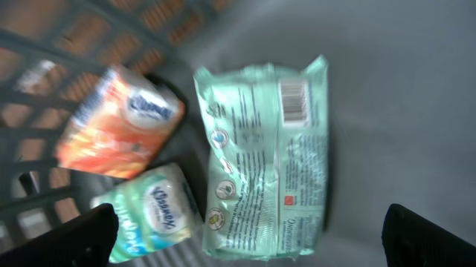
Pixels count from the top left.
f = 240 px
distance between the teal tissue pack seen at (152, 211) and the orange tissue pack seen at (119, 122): 63 millimeters
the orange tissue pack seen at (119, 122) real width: 57 millimeters
